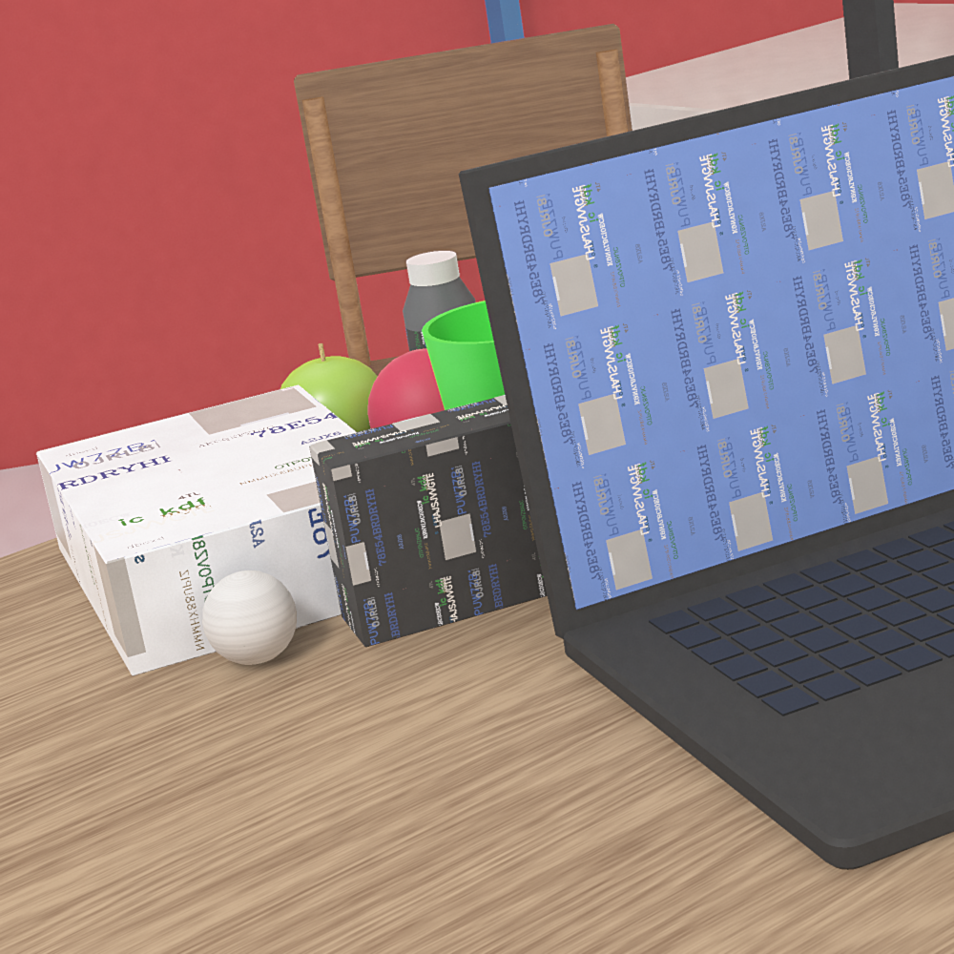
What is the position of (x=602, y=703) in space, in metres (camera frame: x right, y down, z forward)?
(0.052, 0.093, 0.825)

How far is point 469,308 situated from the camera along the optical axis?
3.393ft

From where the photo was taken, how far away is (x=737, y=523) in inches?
35.06

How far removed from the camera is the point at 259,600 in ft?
2.929

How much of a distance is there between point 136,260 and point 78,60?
0.396 meters

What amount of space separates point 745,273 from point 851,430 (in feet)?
0.297

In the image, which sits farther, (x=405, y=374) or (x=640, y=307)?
(x=405, y=374)

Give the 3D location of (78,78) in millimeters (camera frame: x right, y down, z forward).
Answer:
(-751, -751, 3774)

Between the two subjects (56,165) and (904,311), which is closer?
(904,311)

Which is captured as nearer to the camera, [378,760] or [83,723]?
[378,760]

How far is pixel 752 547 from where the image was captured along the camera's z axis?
0.895 m

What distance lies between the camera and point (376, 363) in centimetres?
267.4

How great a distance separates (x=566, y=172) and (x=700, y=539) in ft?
0.568

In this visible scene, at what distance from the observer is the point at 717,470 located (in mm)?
884

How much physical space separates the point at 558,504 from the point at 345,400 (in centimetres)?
29.6

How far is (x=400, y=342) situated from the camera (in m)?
3.981

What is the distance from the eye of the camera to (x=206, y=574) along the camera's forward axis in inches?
36.27

